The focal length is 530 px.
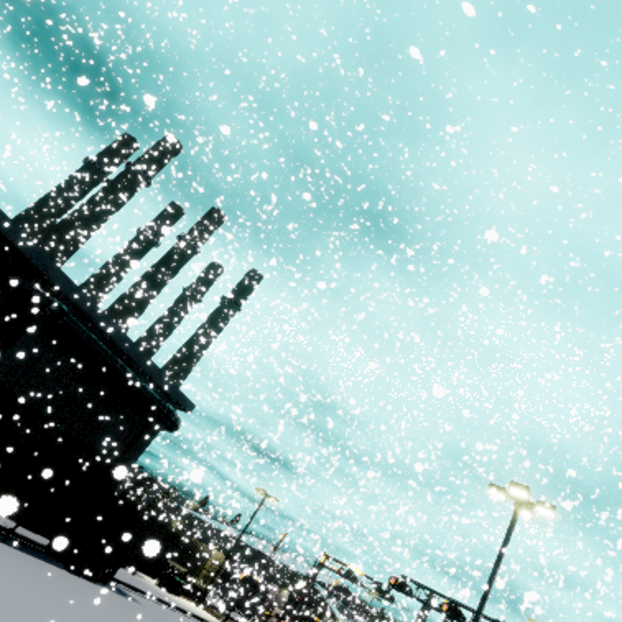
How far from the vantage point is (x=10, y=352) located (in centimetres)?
2837

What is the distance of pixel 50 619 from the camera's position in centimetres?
1520

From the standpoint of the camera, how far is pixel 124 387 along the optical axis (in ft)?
106

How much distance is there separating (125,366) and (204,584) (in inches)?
916

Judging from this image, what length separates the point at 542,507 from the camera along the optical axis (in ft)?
55.2

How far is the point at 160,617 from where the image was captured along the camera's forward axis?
27151mm

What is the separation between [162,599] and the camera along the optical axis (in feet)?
107

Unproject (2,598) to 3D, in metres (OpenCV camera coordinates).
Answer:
(-7.87, 7.60, 14.68)

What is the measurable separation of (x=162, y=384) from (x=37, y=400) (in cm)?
682

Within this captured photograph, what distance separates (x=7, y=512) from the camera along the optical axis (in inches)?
156

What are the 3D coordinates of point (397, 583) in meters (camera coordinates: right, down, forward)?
(6.58, 20.14, 36.95)

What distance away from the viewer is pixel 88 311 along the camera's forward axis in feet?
99.4

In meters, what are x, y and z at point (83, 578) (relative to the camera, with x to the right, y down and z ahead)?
(-10.23, 12.52, 25.49)

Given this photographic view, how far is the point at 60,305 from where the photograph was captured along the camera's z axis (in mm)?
28519
